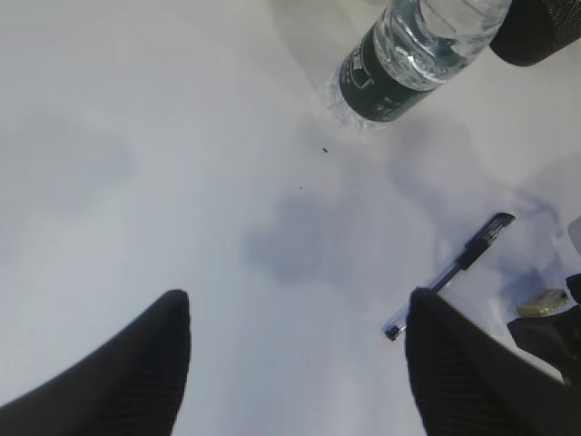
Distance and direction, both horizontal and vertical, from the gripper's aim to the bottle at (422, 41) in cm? Right: 6.9 cm, up: 6.7 cm.
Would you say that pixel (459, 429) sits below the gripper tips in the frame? Yes.
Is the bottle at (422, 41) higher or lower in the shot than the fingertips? Higher.
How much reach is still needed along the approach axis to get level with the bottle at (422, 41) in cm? Around 16.0 cm.
